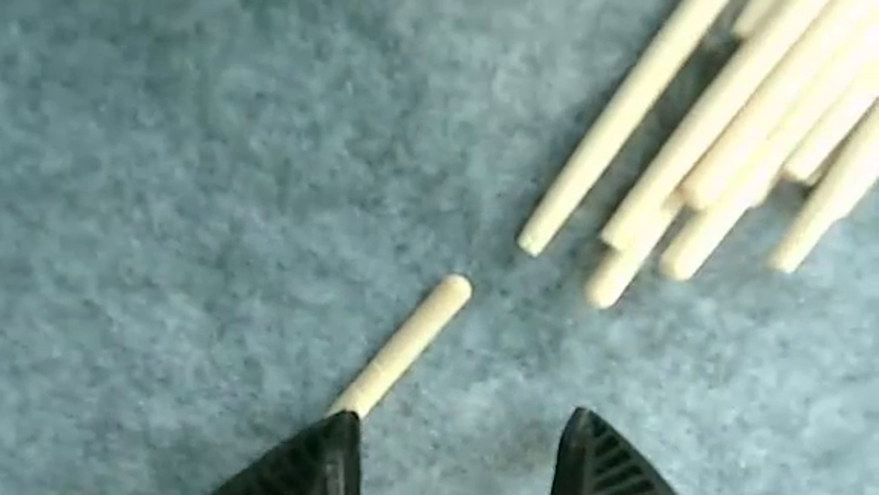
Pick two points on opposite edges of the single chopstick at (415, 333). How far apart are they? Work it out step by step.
Actual size ≈ 3.3 cm
Opposite edges: (348, 410), (465, 278)
Apparent size = √((465 − 348)² + (410 − 278)²) = 176 px
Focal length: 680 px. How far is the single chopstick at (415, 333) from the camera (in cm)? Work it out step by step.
Depth = focal length × actual size / apparent size = 680 × 3.3 / 176 = 12.8 cm
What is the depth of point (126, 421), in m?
0.127
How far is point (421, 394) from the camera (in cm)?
12.8
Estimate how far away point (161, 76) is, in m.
0.112
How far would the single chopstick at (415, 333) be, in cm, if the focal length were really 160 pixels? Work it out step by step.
Depth = focal length × actual size / apparent size = 160 × 3.3 / 176 = 3.0 cm
